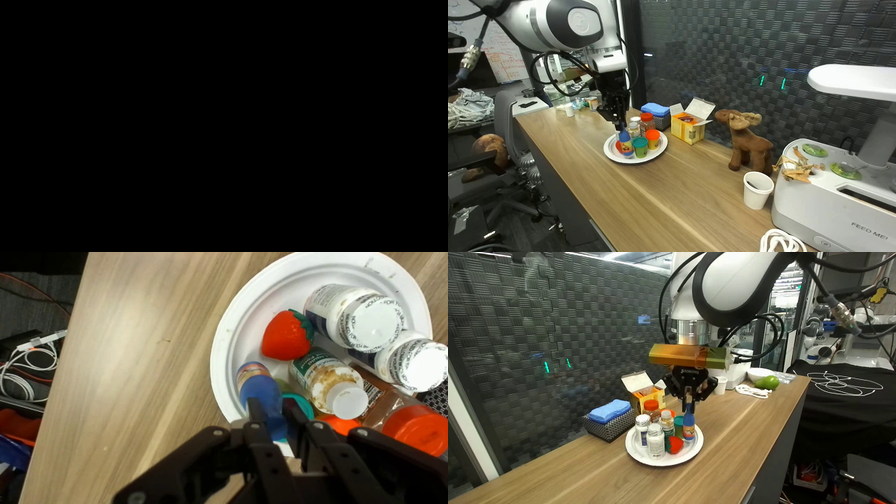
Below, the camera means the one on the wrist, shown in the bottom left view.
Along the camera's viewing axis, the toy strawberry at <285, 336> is 8.8 inches out.
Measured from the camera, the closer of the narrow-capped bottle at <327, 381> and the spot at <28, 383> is the narrow-capped bottle at <327, 381>.
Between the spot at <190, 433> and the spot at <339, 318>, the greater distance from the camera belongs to the spot at <190, 433>.
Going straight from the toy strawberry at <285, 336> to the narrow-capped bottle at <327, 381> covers 2.0 inches.
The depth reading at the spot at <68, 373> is 10.8 inches.
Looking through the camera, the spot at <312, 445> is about 4.6 inches away.
